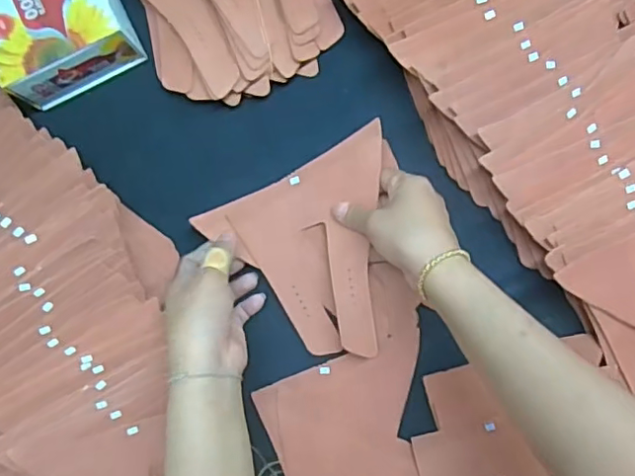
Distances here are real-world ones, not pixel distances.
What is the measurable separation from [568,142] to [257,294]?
11.02 inches

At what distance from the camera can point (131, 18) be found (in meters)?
0.530

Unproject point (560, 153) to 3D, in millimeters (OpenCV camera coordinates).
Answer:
(190, -66, 462)

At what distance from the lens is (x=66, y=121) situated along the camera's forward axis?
1.734ft

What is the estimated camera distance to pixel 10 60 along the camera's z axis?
467 mm

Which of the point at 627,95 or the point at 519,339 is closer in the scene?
the point at 519,339

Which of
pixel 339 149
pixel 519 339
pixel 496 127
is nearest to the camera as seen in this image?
pixel 519 339

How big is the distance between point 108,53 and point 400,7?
0.245 metres

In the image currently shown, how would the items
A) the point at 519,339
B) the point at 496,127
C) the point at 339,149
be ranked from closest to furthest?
the point at 519,339
the point at 496,127
the point at 339,149

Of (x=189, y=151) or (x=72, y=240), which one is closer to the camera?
(x=72, y=240)

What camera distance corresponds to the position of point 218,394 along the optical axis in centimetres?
39.3

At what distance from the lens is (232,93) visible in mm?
504

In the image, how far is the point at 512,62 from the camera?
462 mm

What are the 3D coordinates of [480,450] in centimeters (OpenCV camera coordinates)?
(13.8, 18.0, 49.8)

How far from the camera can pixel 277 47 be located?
50.6 cm

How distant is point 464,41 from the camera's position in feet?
1.549

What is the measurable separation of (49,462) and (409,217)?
0.324 metres

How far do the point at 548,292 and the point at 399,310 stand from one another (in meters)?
0.127

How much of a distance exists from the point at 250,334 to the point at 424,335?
0.150 meters

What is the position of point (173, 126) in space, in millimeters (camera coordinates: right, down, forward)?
(-128, -99, 525)

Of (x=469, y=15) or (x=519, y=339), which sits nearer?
(x=519, y=339)

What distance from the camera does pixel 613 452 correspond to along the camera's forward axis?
0.333m

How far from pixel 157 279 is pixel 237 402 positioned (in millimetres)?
150
